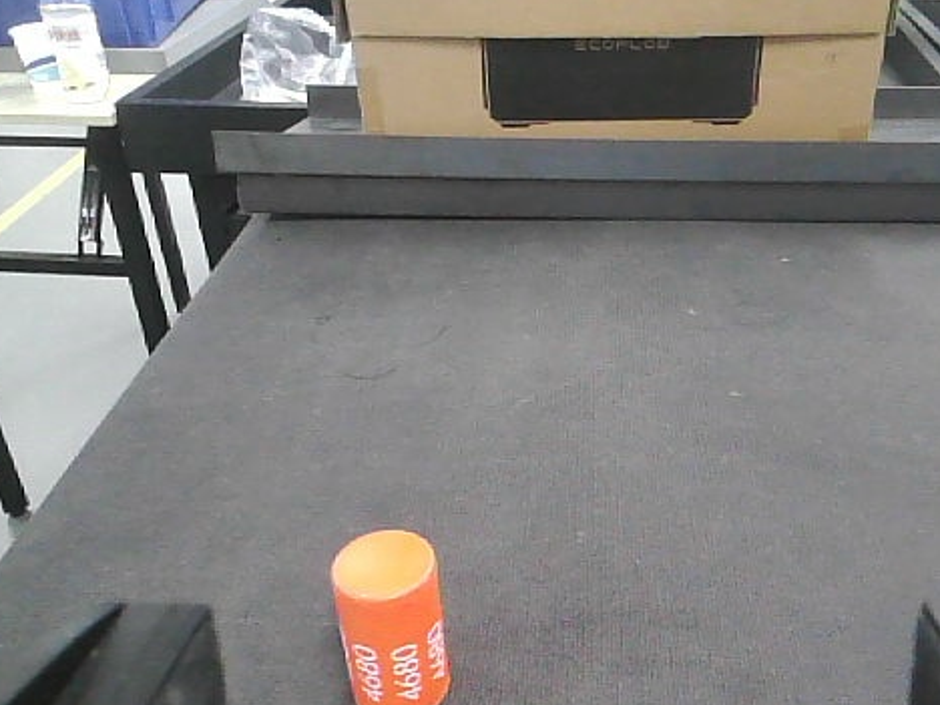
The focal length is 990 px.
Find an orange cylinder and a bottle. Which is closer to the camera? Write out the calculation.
Orange cylinder: pixel (386, 571), depth ≈ 43.1 cm
Bottle: pixel (69, 19), depth ≈ 130.4 cm
Depths: 43.1 < 130.4
Answer: orange cylinder
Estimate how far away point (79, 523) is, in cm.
58.8
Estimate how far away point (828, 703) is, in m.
0.468
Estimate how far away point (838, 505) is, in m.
0.586
